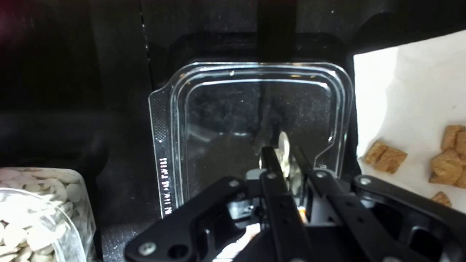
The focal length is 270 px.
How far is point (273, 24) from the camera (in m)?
0.171
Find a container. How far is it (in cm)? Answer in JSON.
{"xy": [46, 210], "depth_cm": 14.4}
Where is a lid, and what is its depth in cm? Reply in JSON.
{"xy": [227, 104], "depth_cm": 18.7}
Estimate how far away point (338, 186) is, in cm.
11.9
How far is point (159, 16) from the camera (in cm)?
16.5
